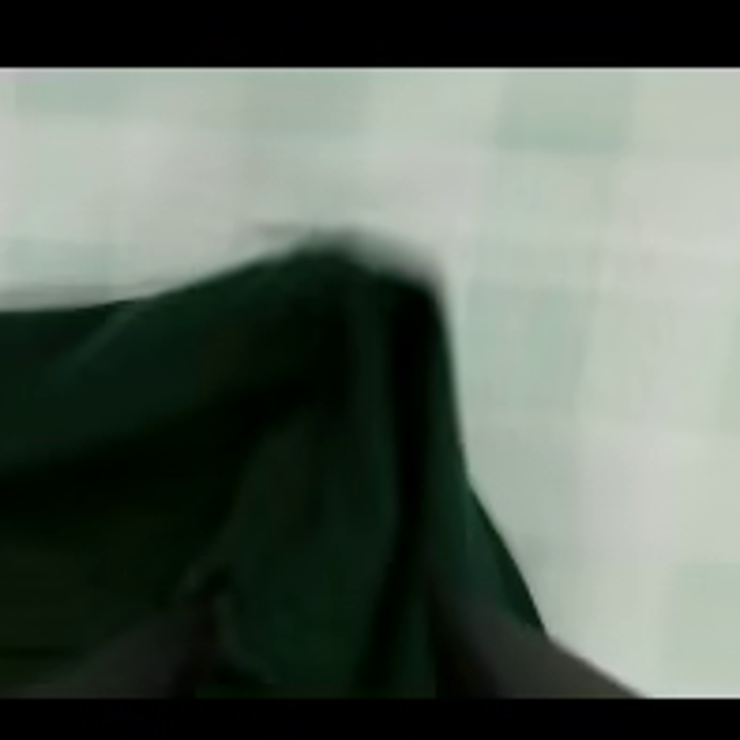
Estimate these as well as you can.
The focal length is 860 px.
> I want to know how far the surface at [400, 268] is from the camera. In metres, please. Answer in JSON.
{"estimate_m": 0.275}
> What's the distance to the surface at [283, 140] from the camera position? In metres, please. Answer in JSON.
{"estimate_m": 0.275}
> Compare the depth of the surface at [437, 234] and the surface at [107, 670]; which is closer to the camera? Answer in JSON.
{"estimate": "surface at [107, 670]"}
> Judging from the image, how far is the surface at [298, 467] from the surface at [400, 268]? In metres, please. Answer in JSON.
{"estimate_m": 0.070}
